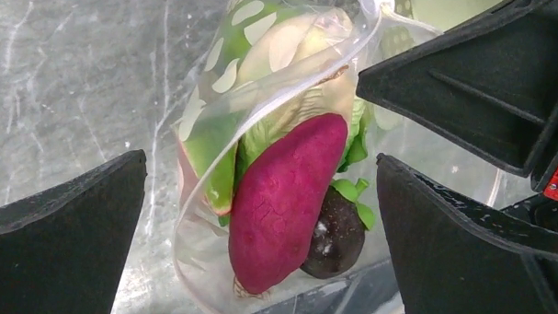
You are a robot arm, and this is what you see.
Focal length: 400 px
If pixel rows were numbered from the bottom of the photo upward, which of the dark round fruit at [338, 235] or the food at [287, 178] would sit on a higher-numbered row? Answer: the food
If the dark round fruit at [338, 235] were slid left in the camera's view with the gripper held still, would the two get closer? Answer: yes
